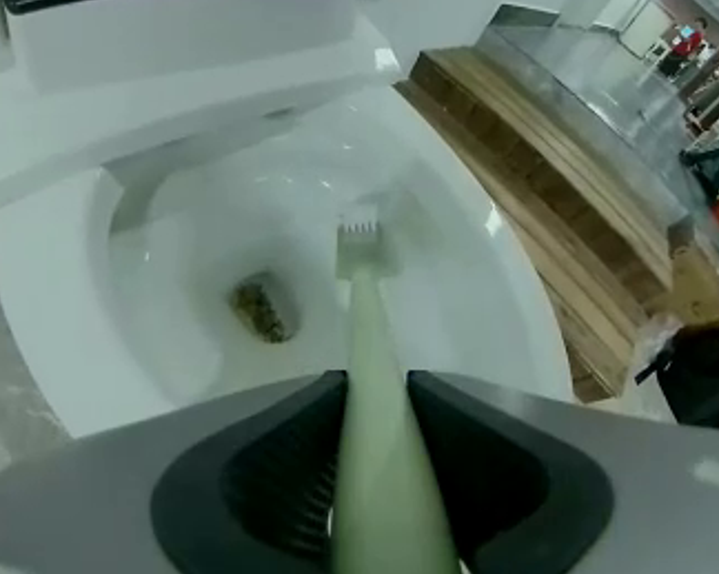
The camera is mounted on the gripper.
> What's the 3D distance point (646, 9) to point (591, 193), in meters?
3.543 m
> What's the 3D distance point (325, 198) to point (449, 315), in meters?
0.200 m
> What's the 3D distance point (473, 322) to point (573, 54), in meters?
1.606 m
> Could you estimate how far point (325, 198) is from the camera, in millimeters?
394 mm
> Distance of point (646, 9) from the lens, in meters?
1.952 m
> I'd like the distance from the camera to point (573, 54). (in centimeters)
112.0 cm
